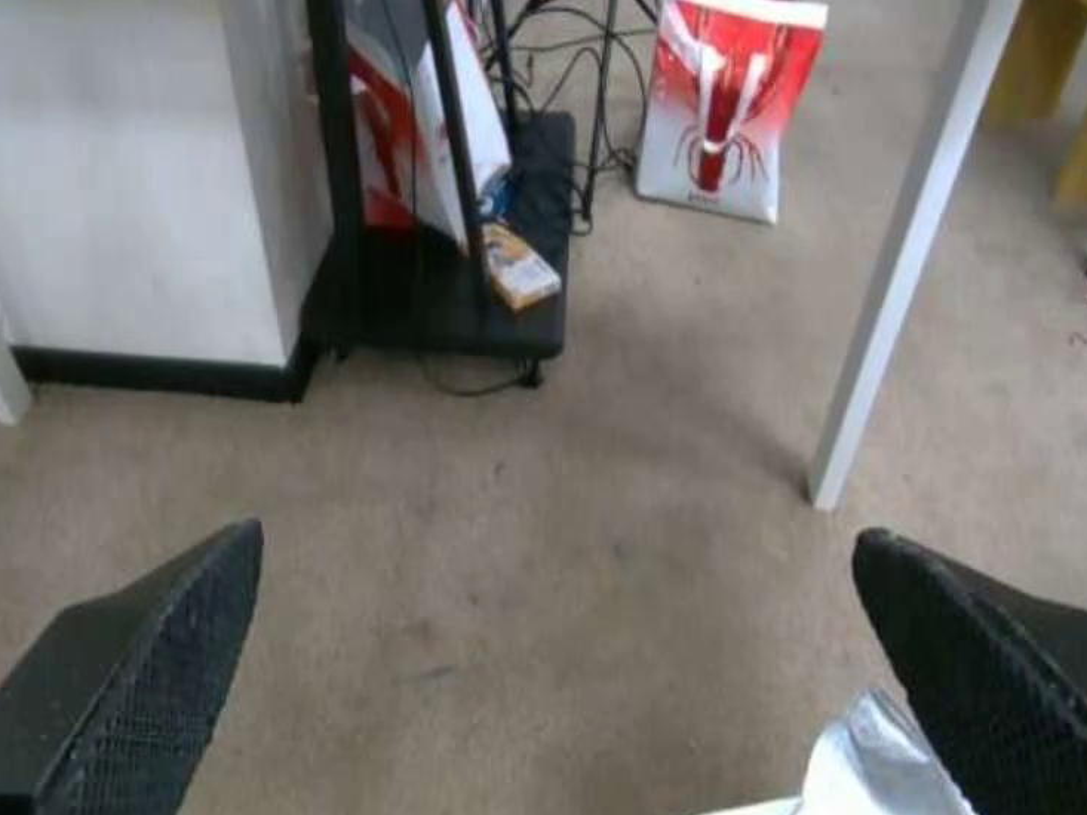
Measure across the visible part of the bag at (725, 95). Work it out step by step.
Actual span ≈ 27.2 cm
Opposite edges: (651, 80), (792, 109)
Span in pixels = √((792 - 651)² + (109 - 80)²) = 144 px
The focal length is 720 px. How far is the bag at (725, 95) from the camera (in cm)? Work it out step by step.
Distance = focal length · actual span / span in pixels = 720 · 27.2 / 144 = 136.0 cm
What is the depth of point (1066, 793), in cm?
7.8
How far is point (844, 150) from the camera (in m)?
1.720
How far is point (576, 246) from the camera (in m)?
1.437
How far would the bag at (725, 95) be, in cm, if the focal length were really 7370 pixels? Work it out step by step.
Distance = focal length · actual span / span in pixels = 7370 · 27.2 / 144 = 1392.1 cm
